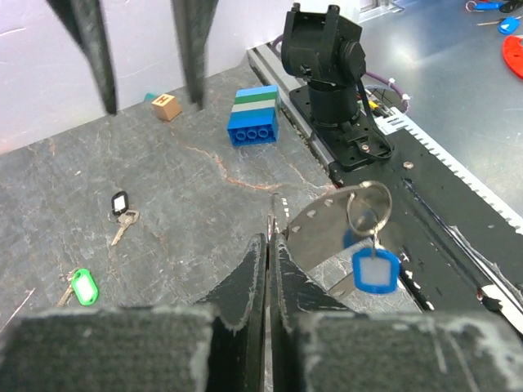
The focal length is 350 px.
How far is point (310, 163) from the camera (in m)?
0.449
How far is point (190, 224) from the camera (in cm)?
42.2
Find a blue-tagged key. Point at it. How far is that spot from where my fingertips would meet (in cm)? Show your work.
Where the fingertips would meet: at (268, 241), depth ≈ 14.9 cm
Blue-tagged key: at (375, 269), depth ≈ 17.5 cm
Ahead = object depth − fingertip depth = 17.5 − 14.9 = 2.6 cm
Right of the fingertips ≈ 5.2 cm
Down from the fingertips ≈ 1.7 cm
Straight-line distance = √(ahead² + right² + down²) = √(2.6² + 5.2² + 1.7²) = 6.1 cm
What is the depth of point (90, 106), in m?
0.672
